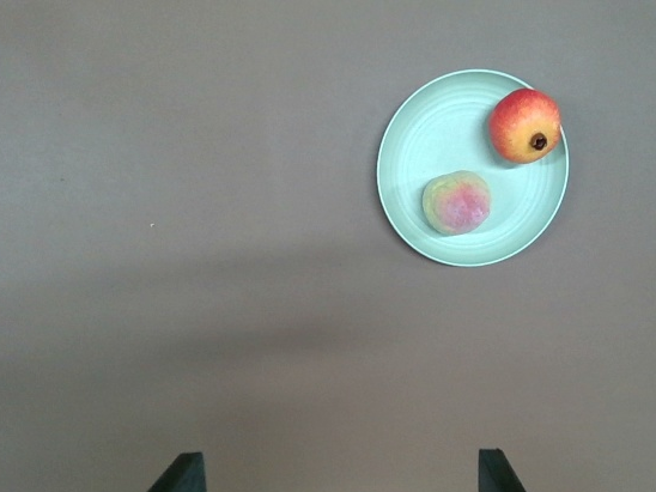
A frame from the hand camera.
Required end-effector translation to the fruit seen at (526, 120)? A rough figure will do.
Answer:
Right: 173 mm / up: 197 mm / forward: 339 mm
